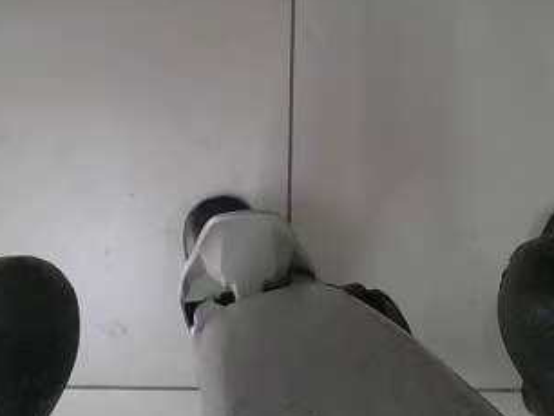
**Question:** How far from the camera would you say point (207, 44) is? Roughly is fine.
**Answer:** 0.62 metres

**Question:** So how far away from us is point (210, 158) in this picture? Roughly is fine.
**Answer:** 0.62 metres

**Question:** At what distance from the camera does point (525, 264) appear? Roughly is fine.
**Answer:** 0.10 metres

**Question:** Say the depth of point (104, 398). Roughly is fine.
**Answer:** 0.63 metres

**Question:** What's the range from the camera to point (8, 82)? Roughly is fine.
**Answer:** 0.60 metres

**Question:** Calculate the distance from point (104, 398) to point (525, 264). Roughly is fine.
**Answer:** 0.58 metres

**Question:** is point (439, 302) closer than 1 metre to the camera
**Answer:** yep

